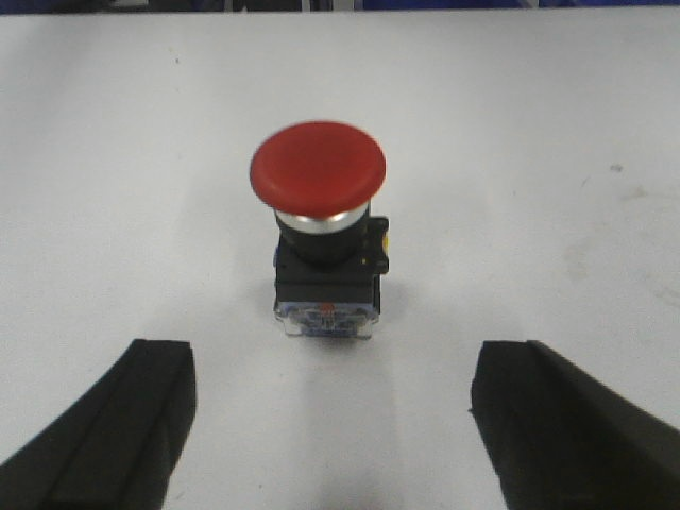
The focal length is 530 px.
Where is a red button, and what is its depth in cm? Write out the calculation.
Position in the image: (317, 169)
Opposite edges: (251, 169), (385, 169)
Span in the image = 385 − 251 = 134 px
Physical span ≈ 3.6 cm
Depth = focal length × physical span / span in the image = 530 × 3.6 / 134 = 14.2 cm
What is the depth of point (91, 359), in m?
0.190
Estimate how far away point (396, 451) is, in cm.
16.6
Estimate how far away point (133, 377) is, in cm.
9.7
